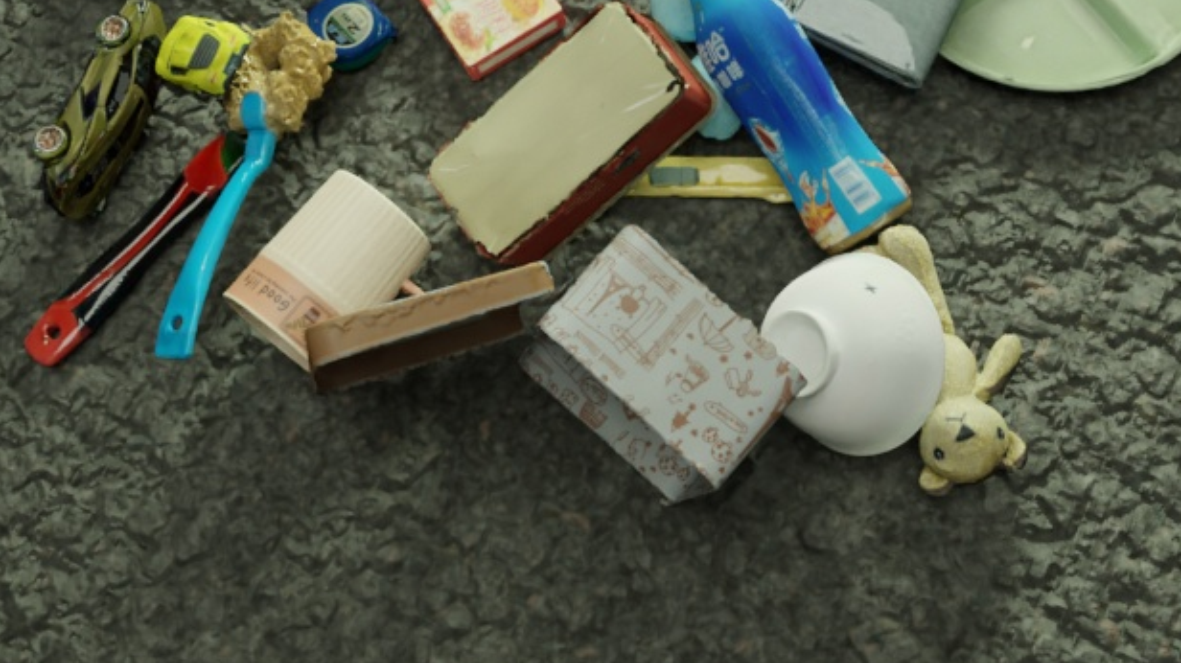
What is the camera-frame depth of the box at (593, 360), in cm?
97.7
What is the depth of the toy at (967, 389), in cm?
102.9
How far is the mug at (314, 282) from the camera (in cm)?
108.8
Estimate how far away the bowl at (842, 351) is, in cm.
100.8
